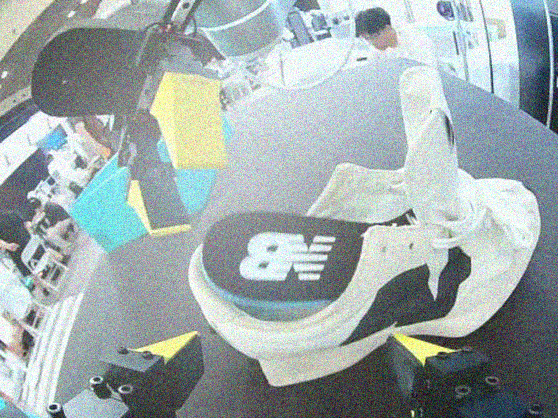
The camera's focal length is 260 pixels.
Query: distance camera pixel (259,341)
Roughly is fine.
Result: Depth: 126mm.
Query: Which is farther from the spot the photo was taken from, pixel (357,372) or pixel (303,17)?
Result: pixel (303,17)
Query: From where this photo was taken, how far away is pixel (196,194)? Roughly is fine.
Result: It's about 433mm away.
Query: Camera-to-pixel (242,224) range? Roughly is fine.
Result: I'd estimate 145mm.
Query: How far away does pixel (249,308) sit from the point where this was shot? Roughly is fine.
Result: 136mm.
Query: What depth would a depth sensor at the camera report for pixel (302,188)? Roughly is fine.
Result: Roughly 368mm from the viewpoint.
